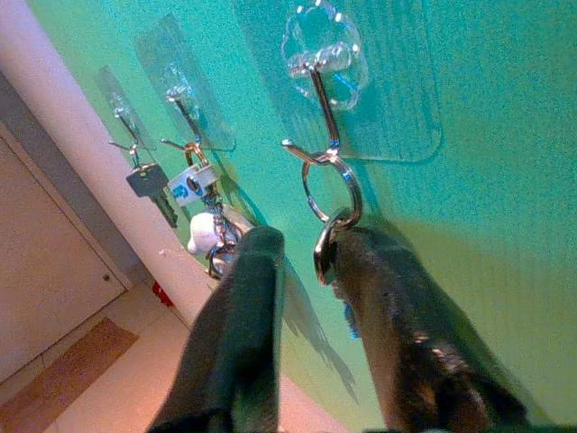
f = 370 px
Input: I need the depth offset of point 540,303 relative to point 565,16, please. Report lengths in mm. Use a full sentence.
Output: How much farther point 540,303 is than point 565,16 from the camera: 34 mm.
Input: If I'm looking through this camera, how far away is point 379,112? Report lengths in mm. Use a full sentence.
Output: The range from the camera to point 379,112 is 88 mm.
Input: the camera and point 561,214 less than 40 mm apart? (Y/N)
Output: N
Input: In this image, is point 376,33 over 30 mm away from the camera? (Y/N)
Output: Y
